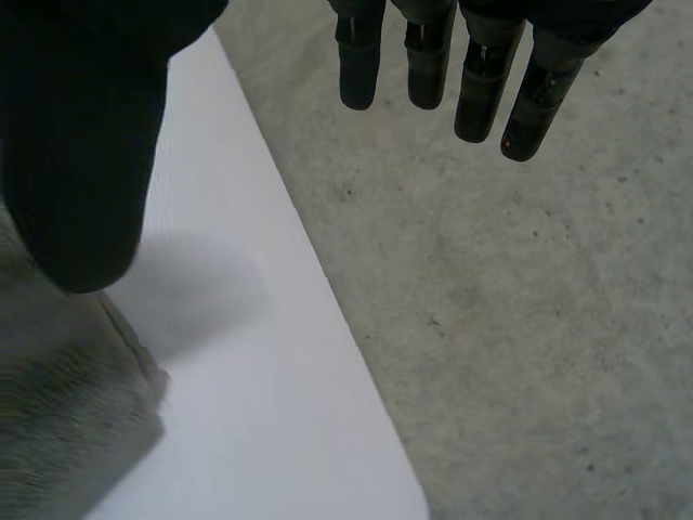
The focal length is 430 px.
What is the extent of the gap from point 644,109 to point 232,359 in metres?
0.49

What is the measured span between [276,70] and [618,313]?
0.52 meters

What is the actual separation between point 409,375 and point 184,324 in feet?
1.16

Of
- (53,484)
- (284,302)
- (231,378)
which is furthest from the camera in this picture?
(284,302)

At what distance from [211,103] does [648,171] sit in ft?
1.61

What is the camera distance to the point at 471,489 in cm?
55.2

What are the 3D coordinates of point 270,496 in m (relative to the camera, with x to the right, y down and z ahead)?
(-0.050, 0.166, 0.293)

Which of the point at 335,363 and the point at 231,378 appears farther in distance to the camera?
the point at 335,363

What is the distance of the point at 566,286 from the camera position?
1.631 ft

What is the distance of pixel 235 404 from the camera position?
29.9cm

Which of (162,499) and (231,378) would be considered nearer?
(162,499)

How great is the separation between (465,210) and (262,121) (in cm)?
29.7

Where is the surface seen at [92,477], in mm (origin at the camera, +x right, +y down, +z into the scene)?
(-114, 100, 192)

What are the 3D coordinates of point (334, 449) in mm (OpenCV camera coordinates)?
(-8, 181, 400)

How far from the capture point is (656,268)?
1.540ft

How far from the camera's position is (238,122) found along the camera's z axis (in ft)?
1.75

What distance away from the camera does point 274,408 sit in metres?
0.34

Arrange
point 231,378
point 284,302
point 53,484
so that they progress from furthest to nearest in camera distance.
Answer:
1. point 284,302
2. point 231,378
3. point 53,484

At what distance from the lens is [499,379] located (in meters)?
0.53

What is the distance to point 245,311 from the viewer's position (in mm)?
362

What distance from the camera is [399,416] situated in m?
0.57

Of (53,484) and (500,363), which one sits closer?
(53,484)

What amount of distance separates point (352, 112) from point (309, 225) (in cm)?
15.9
